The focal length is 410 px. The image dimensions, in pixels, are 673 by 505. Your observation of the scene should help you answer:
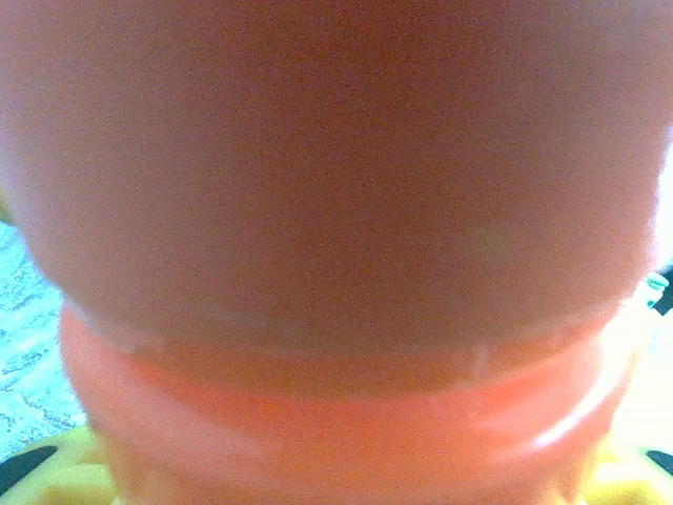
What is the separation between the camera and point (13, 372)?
0.380m

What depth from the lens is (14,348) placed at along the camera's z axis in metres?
0.399

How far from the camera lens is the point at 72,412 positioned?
0.367m

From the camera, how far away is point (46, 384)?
1.243ft
